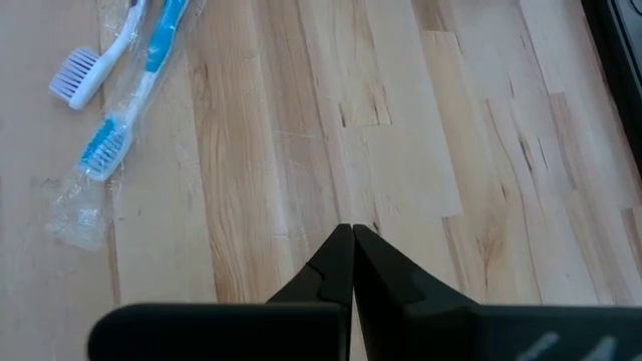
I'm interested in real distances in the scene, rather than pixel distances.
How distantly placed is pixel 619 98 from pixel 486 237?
240 millimetres

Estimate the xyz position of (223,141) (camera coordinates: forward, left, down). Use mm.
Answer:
(189, 57, -23)

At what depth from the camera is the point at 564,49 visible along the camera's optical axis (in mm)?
321

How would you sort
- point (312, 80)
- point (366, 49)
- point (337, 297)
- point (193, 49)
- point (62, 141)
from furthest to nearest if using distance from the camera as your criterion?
1. point (366, 49)
2. point (312, 80)
3. point (193, 49)
4. point (62, 141)
5. point (337, 297)

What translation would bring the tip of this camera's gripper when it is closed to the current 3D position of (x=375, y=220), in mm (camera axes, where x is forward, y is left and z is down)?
(102, -25, 7)

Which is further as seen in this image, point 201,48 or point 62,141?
point 201,48

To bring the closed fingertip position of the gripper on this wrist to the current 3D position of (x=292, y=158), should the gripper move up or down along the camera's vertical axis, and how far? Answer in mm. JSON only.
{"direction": "up", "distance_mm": 32}

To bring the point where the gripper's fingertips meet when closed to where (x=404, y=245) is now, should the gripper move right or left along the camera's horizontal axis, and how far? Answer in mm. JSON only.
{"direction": "right", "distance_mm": 45}

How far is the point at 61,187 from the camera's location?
158mm

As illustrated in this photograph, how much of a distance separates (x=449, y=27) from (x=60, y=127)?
0.931 ft

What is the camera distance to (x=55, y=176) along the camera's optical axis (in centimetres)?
15.8

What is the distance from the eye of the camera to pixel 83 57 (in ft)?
0.539

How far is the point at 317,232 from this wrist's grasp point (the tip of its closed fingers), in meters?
0.089

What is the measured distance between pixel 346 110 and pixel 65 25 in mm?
166

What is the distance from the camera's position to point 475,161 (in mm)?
251

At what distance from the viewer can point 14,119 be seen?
0.157 meters

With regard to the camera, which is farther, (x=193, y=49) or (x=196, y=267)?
(x=193, y=49)

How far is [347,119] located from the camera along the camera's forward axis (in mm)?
220

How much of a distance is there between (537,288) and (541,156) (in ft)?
0.361

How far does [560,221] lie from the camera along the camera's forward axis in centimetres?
26.8

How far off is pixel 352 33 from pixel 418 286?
0.216 metres

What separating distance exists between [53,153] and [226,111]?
88 millimetres

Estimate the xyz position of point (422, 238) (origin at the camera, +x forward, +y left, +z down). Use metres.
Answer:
(0.220, -0.069, 0.039)

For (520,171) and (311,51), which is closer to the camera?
(311,51)

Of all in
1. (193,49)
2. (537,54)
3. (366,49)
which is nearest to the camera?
(193,49)

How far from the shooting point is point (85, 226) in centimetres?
15.8

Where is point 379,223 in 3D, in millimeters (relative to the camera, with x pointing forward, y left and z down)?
(212, -38, 27)
